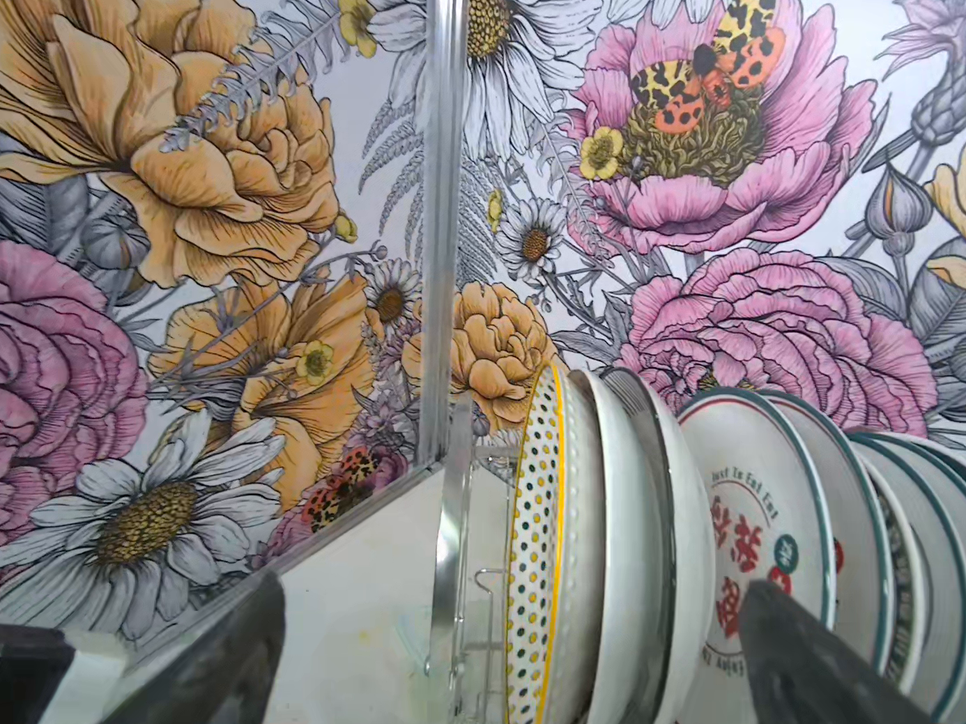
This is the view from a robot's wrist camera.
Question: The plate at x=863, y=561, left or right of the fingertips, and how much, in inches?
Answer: The lateral offset of the plate at x=863, y=561 from the gripper fingertips is 6.4 in to the right.

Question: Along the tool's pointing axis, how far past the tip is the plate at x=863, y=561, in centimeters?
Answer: The forward offset of the plate at x=863, y=561 from the gripper's fingertips along the approach axis is 8.5 cm.

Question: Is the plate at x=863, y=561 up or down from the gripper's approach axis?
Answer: For pointing at the plate at x=863, y=561, the required vertical shift in the end effector's frame is down.

